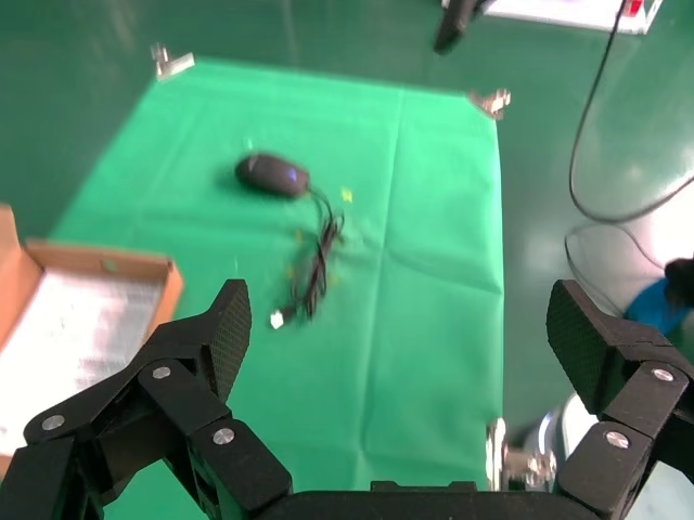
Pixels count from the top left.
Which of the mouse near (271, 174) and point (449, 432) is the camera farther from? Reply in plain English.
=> In this photo, of the mouse near (271, 174) and point (449, 432), the more distant one is the mouse near (271, 174).
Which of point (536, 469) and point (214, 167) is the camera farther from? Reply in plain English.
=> In this photo, of point (536, 469) and point (214, 167), the more distant one is point (214, 167).
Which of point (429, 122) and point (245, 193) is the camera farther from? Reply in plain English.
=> In this photo, of point (429, 122) and point (245, 193), the more distant one is point (429, 122).
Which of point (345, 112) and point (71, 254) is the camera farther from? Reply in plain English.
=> In this photo, of point (345, 112) and point (71, 254), the more distant one is point (345, 112).
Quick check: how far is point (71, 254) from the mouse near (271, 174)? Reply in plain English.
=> The 3D distance between point (71, 254) and the mouse near (271, 174) comes to 245 mm.
